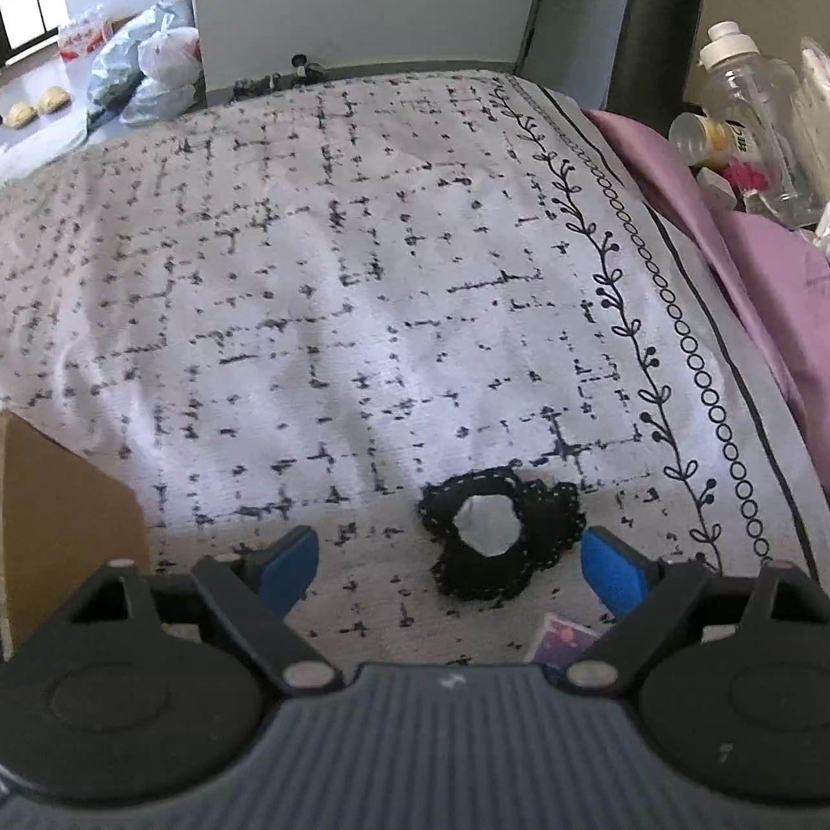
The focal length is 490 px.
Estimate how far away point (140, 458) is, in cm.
20.4
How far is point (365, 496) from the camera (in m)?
0.212
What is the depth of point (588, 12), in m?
0.843
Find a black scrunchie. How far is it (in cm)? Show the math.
Position in the image: (502, 534)
Edge pixels: (443, 547), (580, 512)
Size in pixels = √((580 - 443)² + (547 - 512)²) = 141 px
Real size ≈ 6.0 cm
Distance = focal length × real size / size in pixels = 490 × 6.0 / 141 = 20.9 cm
